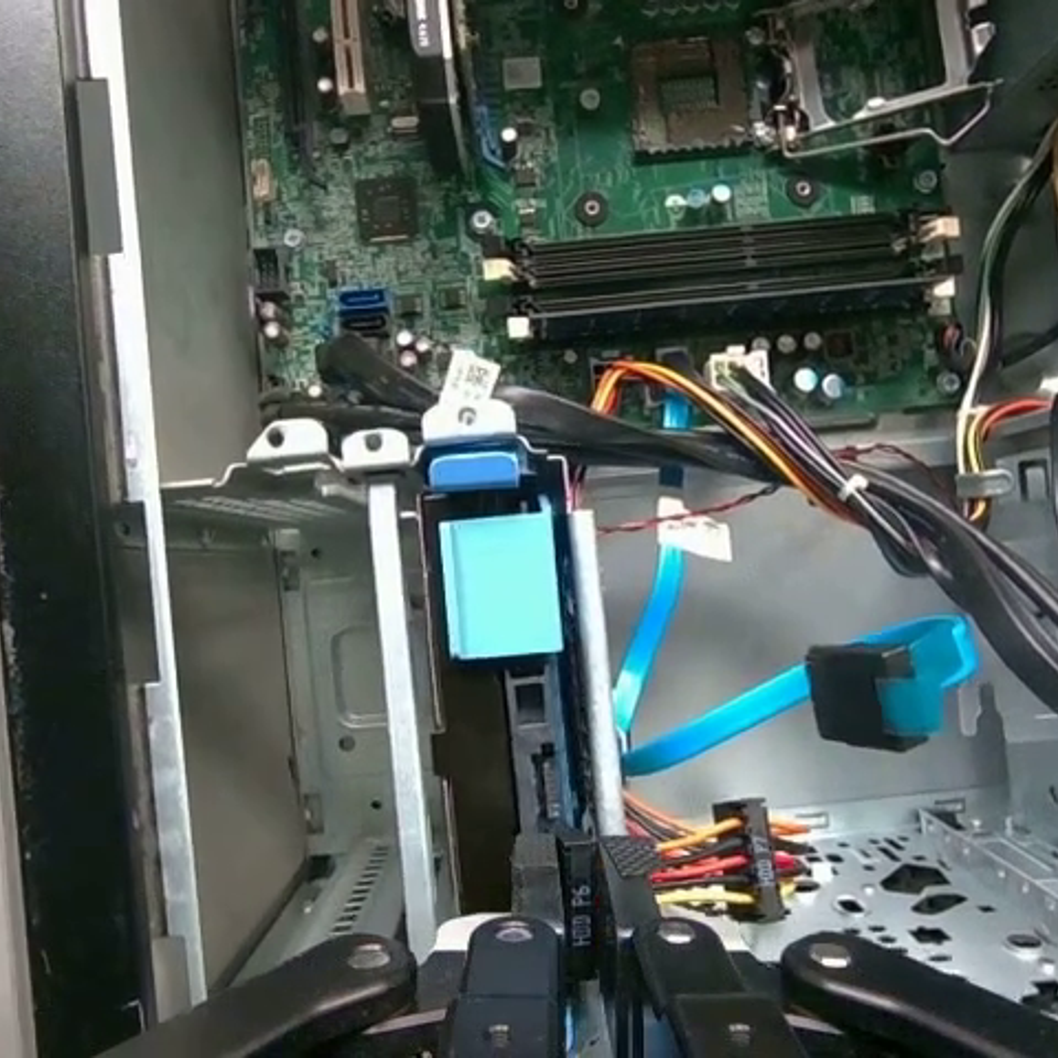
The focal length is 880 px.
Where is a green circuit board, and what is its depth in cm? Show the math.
Position in the image: (556, 65)
Endpoints: (250, 207), (935, 207)
Size in the image = 935 - 250 = 685 px
Actual size ≈ 24.0 cm
Distance = focal length · actual size / size in the image = 880 · 24.0 / 685 = 30.8 cm
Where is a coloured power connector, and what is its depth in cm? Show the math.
Position in the image: (752, 814)
Endpoints: (739, 801), (758, 919)
Size in the image = √((758 - 739)² + (919 - 801)²) = 120 px
Actual size ≈ 2.3 cm
Distance = focal length · actual size / size in the image = 880 · 2.3 / 120 = 16.9 cm
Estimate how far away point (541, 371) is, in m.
0.304
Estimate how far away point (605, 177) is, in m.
0.307
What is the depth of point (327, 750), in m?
0.316
